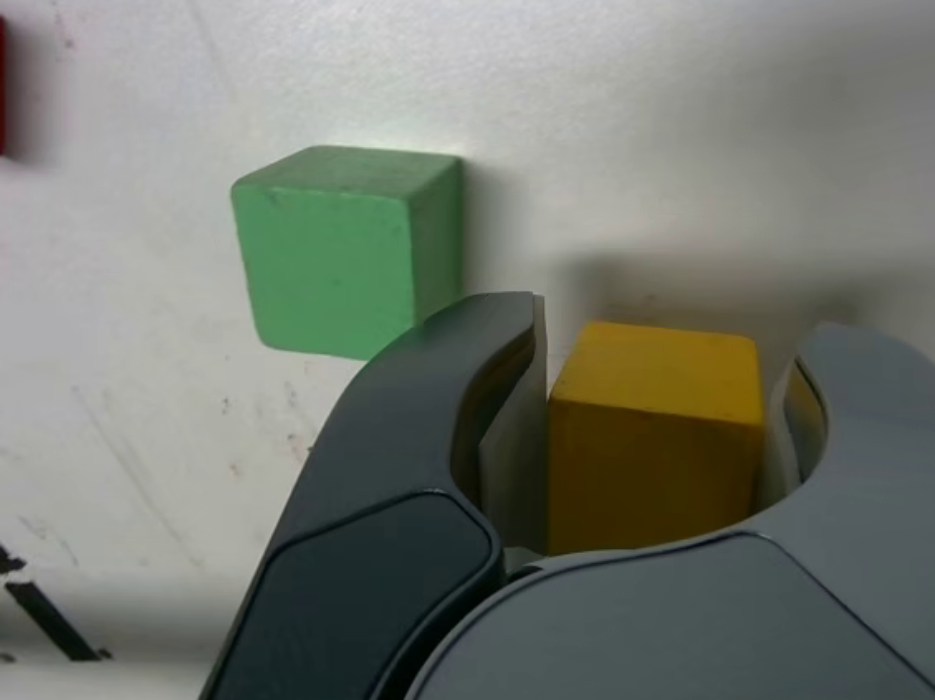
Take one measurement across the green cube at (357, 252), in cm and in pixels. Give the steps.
Actual size ≈ 5.2 cm
Edge pixels: (242, 252), (460, 252)
Apparent size = 460 - 242 = 218 px
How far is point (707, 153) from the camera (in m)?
0.153
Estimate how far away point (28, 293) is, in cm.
20.9
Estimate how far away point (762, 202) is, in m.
0.157
